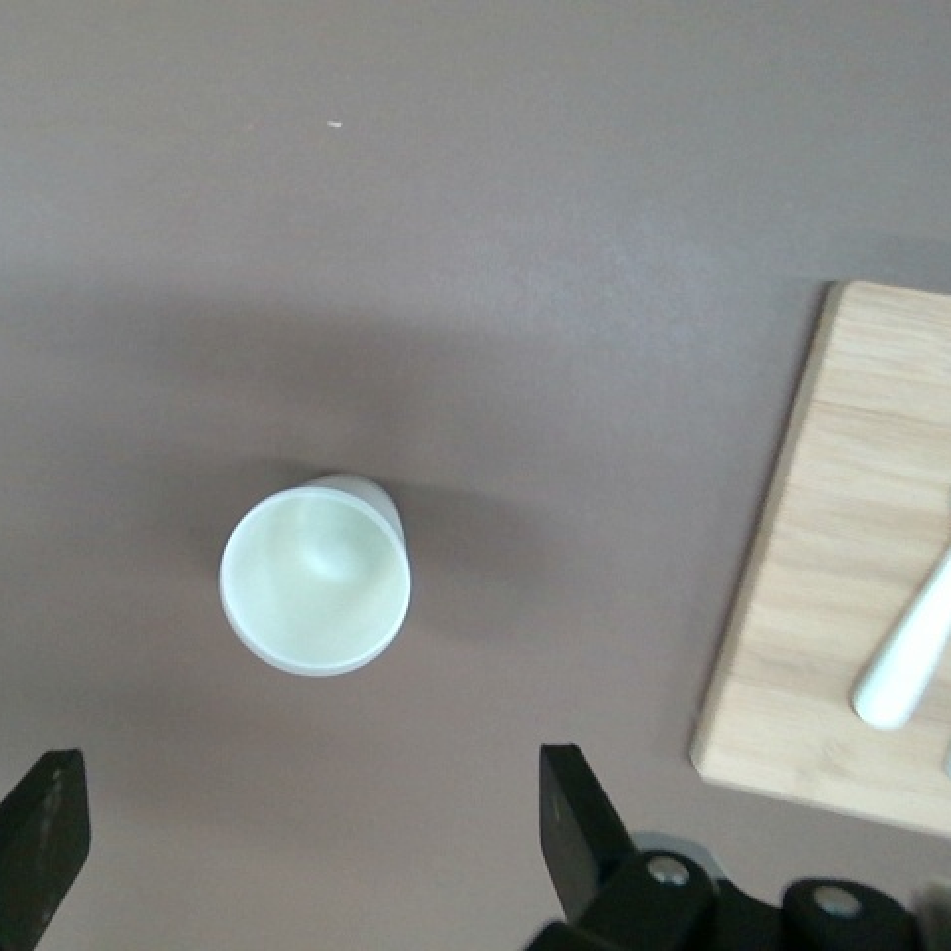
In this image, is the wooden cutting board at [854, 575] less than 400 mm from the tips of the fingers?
yes
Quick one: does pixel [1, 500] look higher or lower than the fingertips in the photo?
higher
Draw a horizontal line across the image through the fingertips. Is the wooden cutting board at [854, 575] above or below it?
above
